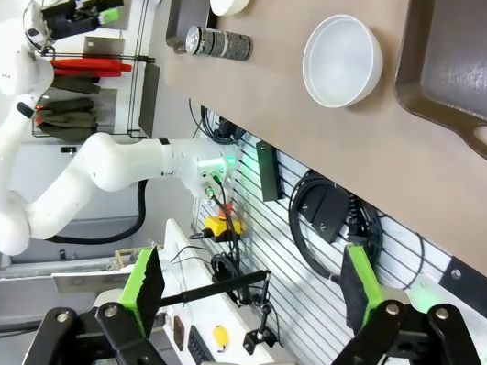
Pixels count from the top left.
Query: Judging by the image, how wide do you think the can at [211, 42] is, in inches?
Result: 2.0
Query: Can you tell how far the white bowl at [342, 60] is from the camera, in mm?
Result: 421
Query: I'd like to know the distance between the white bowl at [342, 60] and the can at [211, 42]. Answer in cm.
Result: 25.3
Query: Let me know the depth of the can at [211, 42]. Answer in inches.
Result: 22.4
